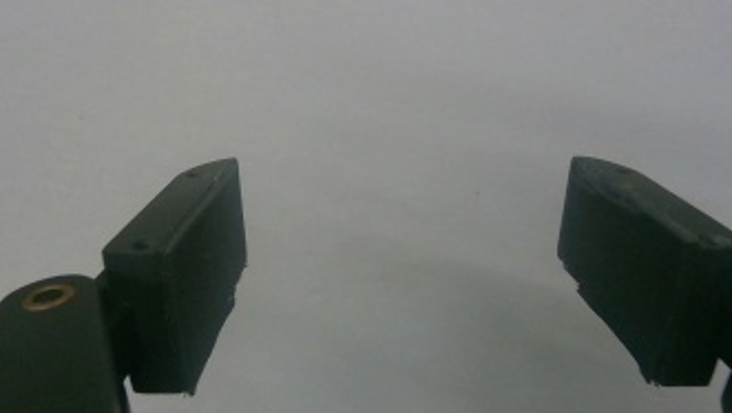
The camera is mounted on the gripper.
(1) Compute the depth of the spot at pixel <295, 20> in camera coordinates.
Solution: 18.6 cm
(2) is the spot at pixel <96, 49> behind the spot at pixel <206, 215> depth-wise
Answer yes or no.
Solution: Yes
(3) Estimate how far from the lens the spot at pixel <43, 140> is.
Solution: 17.0 cm
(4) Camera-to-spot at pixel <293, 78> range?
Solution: 17.3 cm
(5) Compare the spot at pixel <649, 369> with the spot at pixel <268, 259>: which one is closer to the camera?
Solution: The spot at pixel <649, 369>
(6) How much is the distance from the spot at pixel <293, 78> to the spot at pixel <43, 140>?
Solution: 9.2 cm
